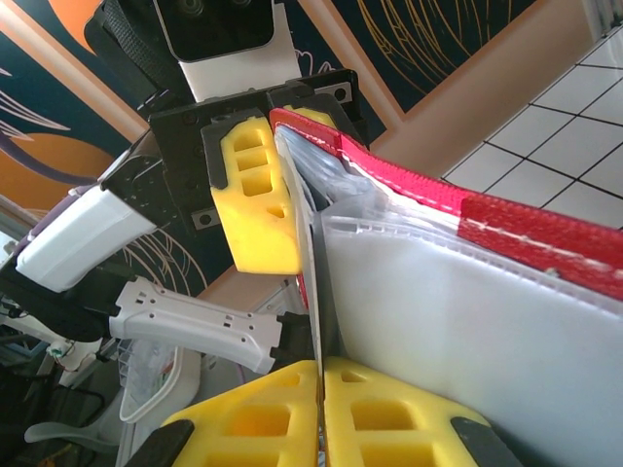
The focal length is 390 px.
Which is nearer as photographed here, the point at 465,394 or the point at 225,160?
the point at 465,394

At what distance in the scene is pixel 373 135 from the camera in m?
0.733

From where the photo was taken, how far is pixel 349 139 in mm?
87

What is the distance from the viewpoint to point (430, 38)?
0.673m

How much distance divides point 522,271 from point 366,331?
1.43 inches

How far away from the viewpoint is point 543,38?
28.28 inches

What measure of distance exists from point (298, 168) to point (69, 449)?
357.0cm

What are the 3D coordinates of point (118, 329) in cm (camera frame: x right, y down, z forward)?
(-21.8, 10.4, 43.2)

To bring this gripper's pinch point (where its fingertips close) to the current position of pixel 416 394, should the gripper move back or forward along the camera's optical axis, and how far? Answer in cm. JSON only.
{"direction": "back", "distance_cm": 2.3}

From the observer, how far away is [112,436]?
4.287ft

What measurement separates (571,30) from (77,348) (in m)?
1.519

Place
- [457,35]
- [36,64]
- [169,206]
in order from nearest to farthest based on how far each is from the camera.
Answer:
1. [169,206]
2. [36,64]
3. [457,35]

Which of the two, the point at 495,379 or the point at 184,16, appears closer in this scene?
the point at 495,379

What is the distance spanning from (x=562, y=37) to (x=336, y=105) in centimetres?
80.6

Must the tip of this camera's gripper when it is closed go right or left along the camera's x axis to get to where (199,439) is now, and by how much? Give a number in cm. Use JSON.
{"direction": "left", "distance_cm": 1.9}

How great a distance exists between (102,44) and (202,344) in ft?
1.100

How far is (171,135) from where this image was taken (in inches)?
6.58

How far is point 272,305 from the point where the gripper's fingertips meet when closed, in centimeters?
72.8

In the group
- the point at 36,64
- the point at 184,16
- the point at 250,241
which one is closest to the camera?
the point at 250,241

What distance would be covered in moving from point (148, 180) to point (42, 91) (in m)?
0.450

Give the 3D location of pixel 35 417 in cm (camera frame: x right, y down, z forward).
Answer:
(-178.9, 117.0, 247.0)

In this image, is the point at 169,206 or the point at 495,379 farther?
the point at 169,206

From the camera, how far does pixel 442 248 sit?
0.063m

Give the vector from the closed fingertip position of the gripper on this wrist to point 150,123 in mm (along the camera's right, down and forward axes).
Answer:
(-71, -83, 70)

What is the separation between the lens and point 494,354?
6.1cm

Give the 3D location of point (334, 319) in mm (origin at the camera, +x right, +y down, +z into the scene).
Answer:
(5, 19, 88)

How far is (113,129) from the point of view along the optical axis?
2.025 feet
